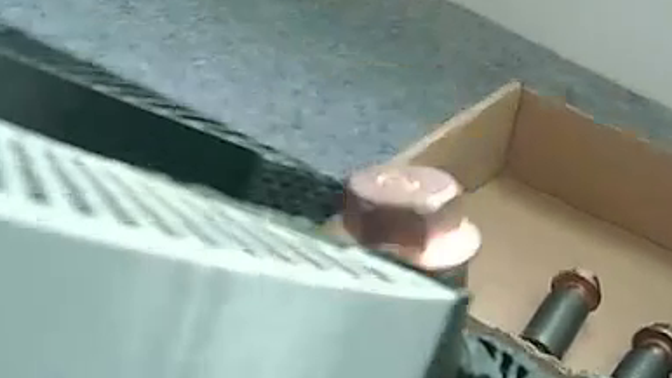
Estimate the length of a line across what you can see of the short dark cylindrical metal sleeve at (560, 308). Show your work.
Physical span: about 1.7 cm
Edges: (545, 298), (583, 323)
Apparent span = sqrt((583 - 545)^2 + (323 - 298)^2) = 45 px
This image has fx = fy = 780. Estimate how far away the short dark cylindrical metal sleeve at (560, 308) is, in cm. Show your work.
Depth = focal length * physical span / apparent span = 780 * 1.7 / 45 = 29.5 cm
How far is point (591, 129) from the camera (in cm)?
35.4
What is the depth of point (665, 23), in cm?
48.4
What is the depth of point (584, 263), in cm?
34.7
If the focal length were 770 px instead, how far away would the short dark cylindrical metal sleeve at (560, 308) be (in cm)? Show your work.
Depth = focal length * physical span / apparent span = 770 * 1.7 / 45 = 29.1 cm
